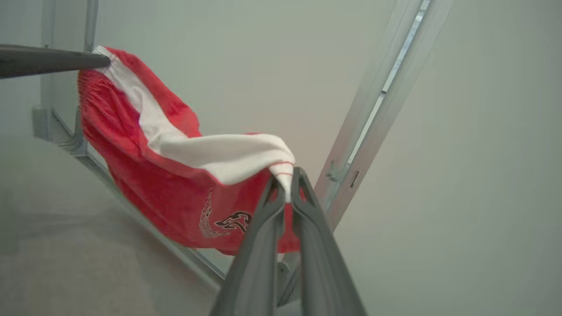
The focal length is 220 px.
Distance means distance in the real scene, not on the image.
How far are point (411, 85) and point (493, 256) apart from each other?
0.254 m

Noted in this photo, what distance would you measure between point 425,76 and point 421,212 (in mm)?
190

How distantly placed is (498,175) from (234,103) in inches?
16.80

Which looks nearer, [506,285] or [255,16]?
[506,285]

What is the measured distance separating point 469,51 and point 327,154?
226mm

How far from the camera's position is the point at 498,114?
0.247m

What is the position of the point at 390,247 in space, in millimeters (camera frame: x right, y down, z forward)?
(176, 142, 337)

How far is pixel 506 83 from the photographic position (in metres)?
0.239

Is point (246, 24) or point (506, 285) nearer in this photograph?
point (506, 285)

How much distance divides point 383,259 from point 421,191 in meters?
0.130

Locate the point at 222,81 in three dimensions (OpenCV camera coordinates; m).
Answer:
(-0.117, -0.157, 0.440)

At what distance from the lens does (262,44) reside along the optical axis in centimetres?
38.5

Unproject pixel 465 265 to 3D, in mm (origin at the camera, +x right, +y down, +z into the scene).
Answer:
(261, 152, 289)

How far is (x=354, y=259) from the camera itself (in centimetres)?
36.9

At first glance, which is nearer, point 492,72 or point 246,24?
point 492,72

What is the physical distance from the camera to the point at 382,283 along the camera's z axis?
351 millimetres

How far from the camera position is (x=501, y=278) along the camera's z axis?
0.883 feet

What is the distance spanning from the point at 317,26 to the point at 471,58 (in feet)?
0.697

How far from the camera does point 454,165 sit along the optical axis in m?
0.279

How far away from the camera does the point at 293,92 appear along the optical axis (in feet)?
1.218

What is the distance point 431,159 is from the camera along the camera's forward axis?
0.957 ft
